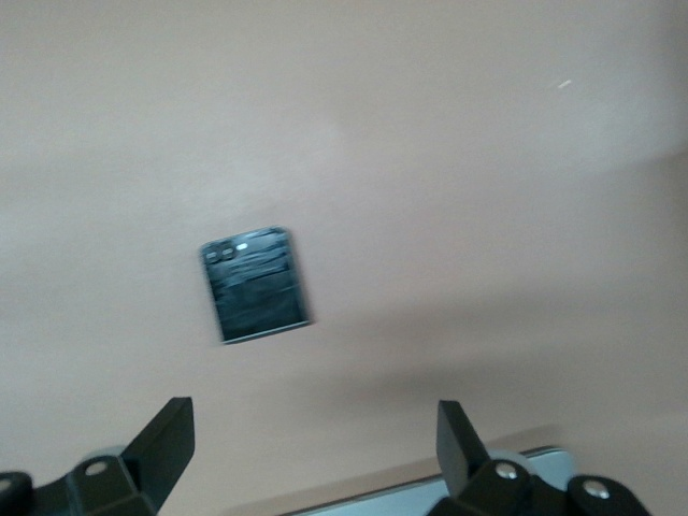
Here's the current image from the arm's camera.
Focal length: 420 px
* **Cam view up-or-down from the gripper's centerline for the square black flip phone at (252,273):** up
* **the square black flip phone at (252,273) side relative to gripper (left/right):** left
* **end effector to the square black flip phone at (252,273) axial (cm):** 18.9
